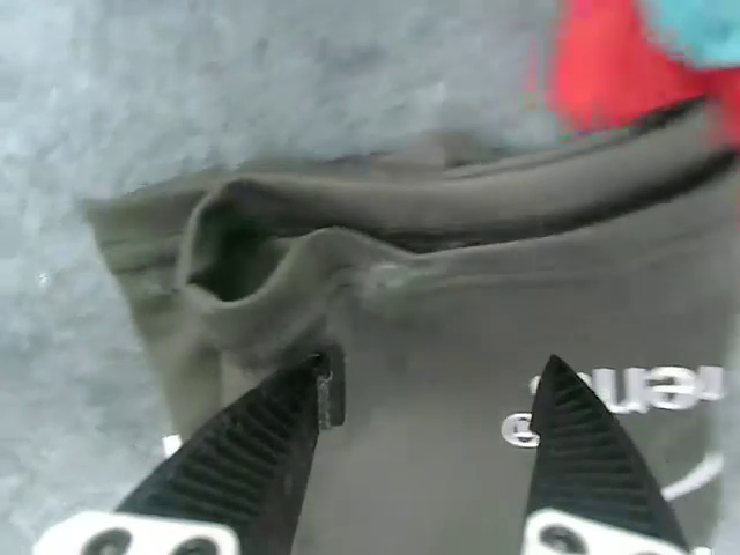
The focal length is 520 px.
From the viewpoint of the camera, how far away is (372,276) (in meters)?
0.144

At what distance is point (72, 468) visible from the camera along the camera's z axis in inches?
7.13

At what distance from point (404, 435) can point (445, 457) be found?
0.016 meters

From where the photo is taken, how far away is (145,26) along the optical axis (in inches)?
5.17

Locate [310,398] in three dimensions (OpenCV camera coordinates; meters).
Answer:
(-0.015, 0.026, 0.114)

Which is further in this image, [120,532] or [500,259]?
[500,259]

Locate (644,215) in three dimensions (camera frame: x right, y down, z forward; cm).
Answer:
(6.8, -1.6, 13.6)

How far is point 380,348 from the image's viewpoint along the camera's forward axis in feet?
0.501

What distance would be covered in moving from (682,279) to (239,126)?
0.128 m

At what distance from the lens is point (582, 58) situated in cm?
13.2

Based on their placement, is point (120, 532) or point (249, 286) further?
point (249, 286)

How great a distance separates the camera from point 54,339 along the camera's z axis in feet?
0.531

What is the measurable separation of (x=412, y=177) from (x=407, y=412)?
7.2 centimetres

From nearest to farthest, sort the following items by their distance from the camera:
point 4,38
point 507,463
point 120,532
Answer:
1. point 120,532
2. point 4,38
3. point 507,463

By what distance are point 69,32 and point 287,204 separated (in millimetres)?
69

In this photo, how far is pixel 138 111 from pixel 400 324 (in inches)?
3.59

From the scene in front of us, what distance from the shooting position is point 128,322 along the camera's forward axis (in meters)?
0.160

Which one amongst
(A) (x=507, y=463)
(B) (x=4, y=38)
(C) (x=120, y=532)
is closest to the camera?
(C) (x=120, y=532)

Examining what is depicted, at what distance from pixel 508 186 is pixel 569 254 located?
0.025 metres

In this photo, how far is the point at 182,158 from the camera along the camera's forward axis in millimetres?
143

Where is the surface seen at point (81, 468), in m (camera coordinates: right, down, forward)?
(-0.104, 0.066, 0.181)

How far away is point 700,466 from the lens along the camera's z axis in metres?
0.165
